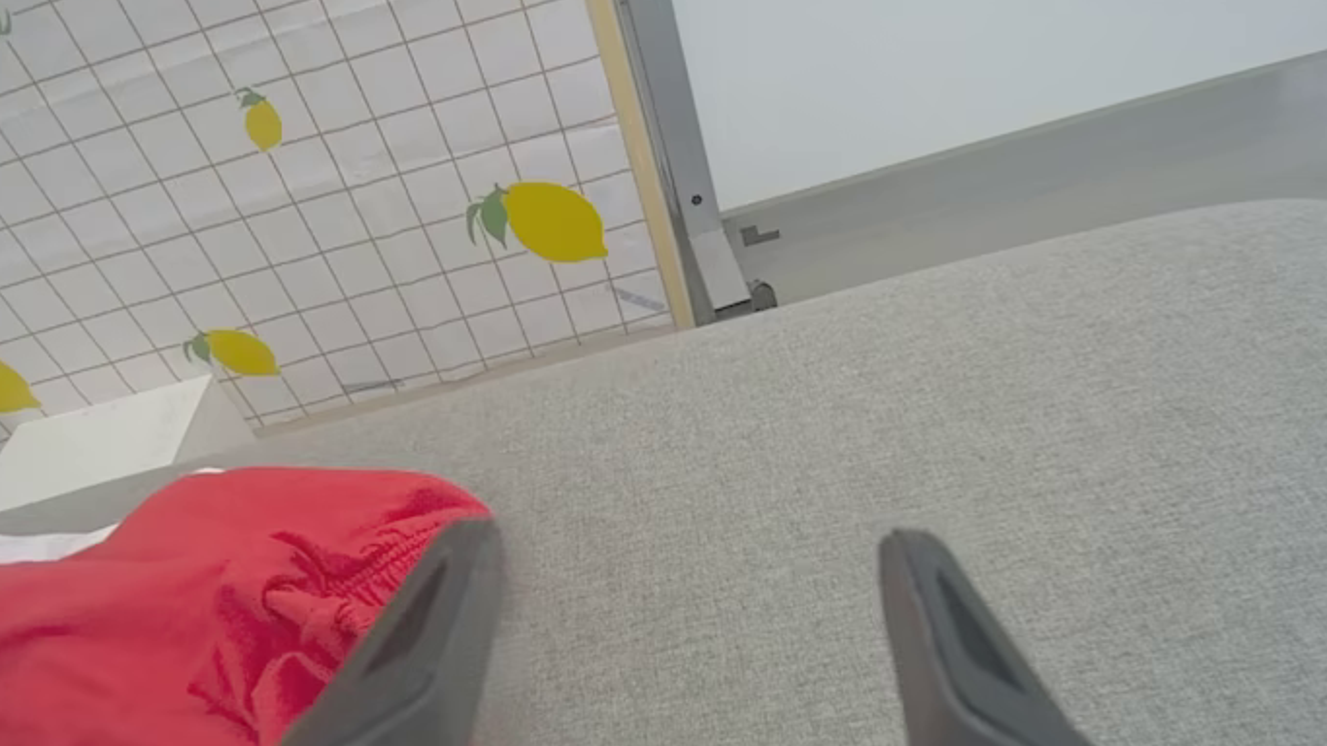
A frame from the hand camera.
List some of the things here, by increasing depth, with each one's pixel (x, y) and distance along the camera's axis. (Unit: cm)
lemon print board: [554, 222]; 86.2 cm
lemon print board: [241, 352]; 91.9 cm

